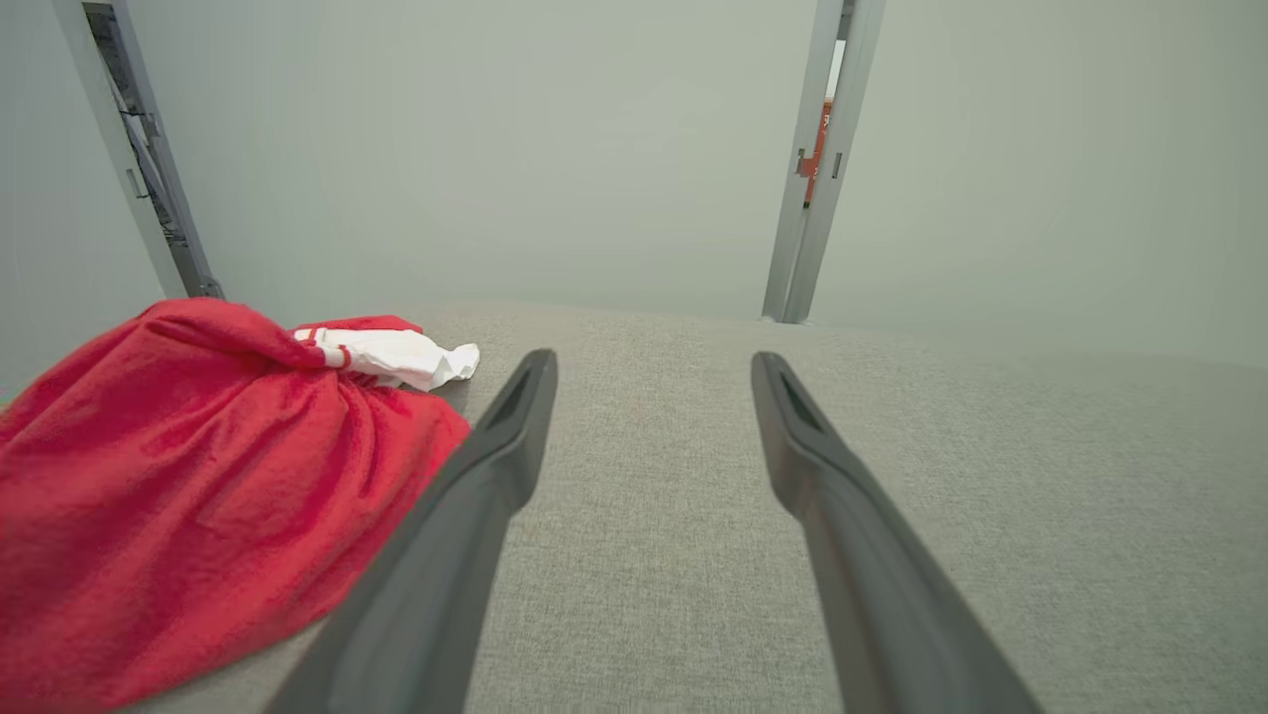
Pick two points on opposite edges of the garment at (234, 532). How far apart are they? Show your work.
True span ~ 14.7 cm
Edge pixels: (234, 304), (234, 659)
Span in pixels = 659 - 304 = 355 px
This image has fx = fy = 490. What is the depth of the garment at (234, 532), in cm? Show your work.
Distance = focal length * true span / span in pixels = 490 * 14.7 / 355 = 20.3 cm
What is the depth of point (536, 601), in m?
0.215
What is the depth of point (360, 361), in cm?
25.6
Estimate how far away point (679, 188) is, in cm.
70.5
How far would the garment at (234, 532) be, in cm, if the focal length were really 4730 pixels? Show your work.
Distance = focal length * true span / span in pixels = 4730 * 14.7 / 355 = 195.9 cm
